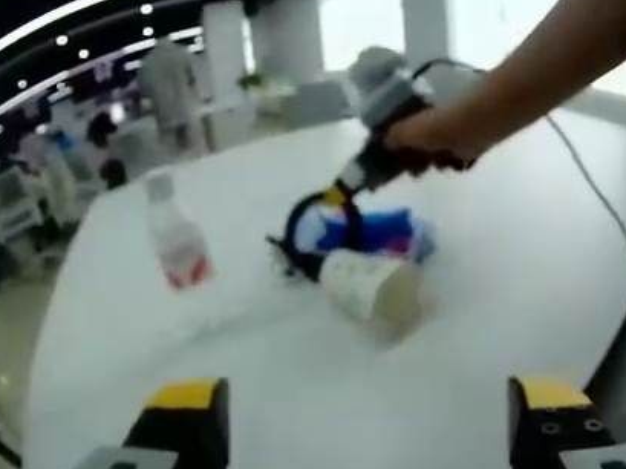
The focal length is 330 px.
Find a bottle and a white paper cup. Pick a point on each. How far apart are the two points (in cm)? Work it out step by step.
Bottle: pixel (178, 245), depth ~ 26.7 cm
White paper cup: pixel (375, 288), depth ~ 28.1 cm
Difference across the image ~ 18.5 cm
Depth difference = 28.1 - 26.7 = 1.4 cm
Straight-line distance = sqrt(difference across the image**2 + depth difference**2) = sqrt(18.5**2 + 1.4**2) = 18.6 cm
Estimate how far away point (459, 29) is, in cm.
246.8
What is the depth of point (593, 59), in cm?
17.4
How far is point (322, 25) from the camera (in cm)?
402.4
